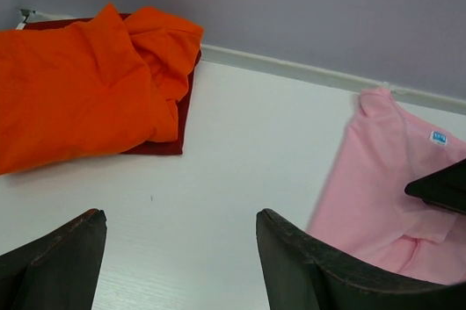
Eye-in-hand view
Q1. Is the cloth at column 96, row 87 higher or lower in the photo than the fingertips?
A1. higher

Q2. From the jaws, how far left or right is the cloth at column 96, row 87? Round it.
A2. 5 inches left

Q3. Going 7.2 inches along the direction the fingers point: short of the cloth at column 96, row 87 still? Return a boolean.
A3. true

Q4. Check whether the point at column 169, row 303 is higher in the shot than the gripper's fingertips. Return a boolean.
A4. false

